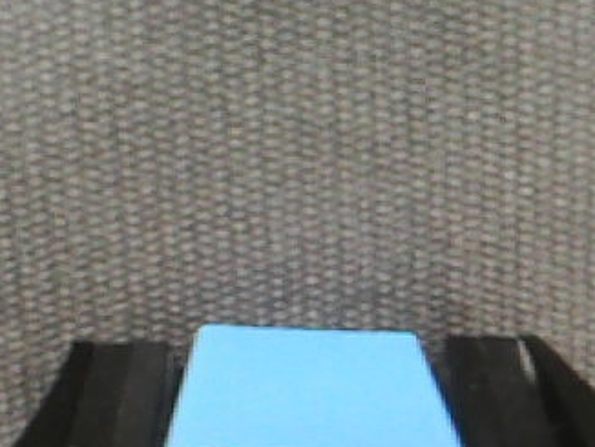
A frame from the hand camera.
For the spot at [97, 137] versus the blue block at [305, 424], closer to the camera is the blue block at [305, 424].
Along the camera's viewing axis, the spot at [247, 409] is 9.3 centimetres out.
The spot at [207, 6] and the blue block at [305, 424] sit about 5.8 centimetres from each other.
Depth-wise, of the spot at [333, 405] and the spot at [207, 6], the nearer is the spot at [333, 405].
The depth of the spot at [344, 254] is 12.7 centimetres.
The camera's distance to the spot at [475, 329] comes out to 12.9 centimetres.
